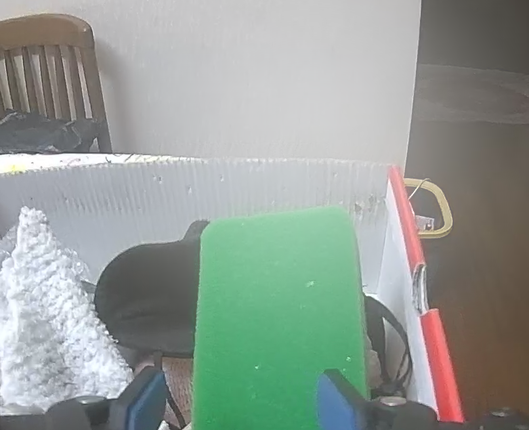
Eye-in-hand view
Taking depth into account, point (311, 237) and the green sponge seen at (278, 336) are 4.2 cm apart.
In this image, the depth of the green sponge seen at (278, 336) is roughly 18.4 cm.
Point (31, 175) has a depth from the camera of 29.1 cm.
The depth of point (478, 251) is 141.7 cm.
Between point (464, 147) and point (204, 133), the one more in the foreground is point (204, 133).
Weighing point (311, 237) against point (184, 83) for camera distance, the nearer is point (311, 237).
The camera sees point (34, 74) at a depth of 111.3 cm.
